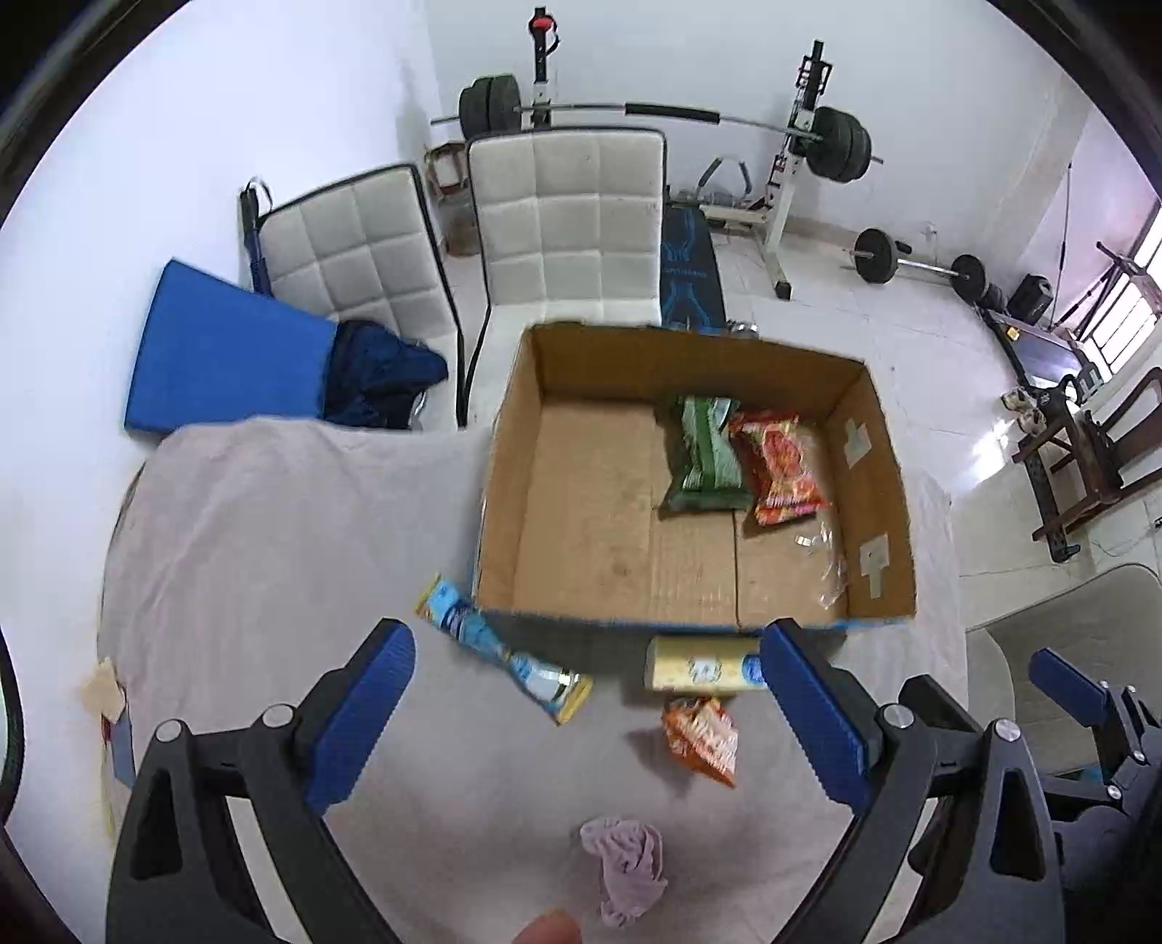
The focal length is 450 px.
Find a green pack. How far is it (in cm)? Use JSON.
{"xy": [708, 473], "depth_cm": 39.1}
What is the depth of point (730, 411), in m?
0.42
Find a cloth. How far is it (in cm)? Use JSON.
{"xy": [377, 372], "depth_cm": 81.2}
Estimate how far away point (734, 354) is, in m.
0.38
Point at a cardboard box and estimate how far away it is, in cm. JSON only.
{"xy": [574, 539], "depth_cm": 40.5}
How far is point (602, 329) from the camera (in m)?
0.38
